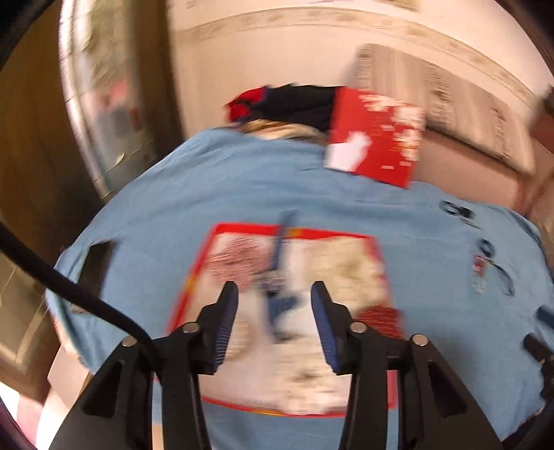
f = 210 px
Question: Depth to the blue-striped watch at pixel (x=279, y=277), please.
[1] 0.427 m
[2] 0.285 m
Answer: 2

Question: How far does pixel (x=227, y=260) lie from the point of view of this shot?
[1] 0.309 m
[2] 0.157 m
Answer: 1

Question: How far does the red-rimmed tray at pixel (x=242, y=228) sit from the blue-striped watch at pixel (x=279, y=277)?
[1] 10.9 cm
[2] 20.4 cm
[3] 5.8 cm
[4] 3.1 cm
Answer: 1

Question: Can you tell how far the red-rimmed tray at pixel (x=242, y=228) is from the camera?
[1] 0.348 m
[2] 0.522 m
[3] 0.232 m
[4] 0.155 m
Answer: 1

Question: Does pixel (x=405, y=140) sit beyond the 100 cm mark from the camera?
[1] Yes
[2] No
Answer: 2

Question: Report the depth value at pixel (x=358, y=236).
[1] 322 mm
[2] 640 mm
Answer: 1

